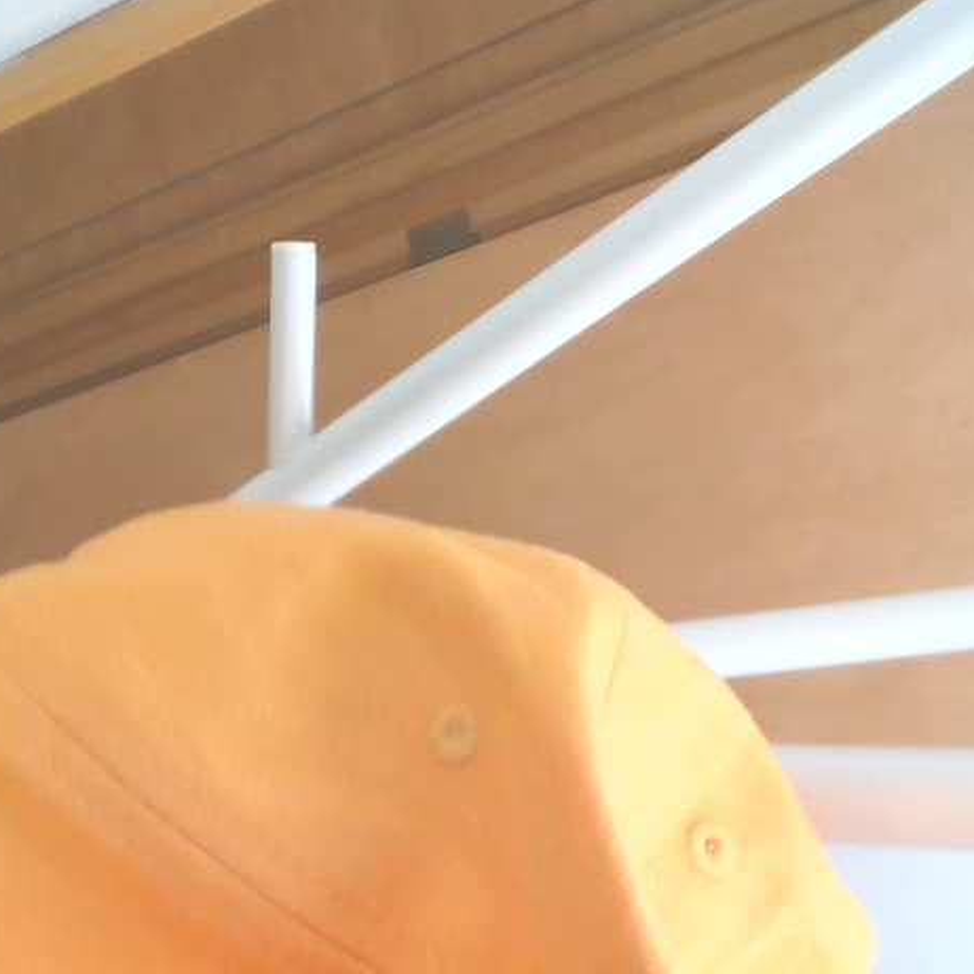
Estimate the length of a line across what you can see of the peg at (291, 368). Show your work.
True span ≈ 5.9 cm
Edge pixels: (290, 462), (294, 242)
Span in pixels = √((294 - 290)² + (462 - 242)²) = 220 px
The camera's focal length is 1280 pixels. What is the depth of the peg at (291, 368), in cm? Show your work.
Depth = focal length · true span / span in pixels = 1280 · 5.9 / 220 = 34.3 cm
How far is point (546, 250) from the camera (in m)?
1.45
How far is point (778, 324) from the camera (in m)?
1.38
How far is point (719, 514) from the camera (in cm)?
142.1
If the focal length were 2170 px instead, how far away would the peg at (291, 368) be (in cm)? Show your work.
Depth = focal length · true span / span in pixels = 2170 · 5.9 / 220 = 58.2 cm
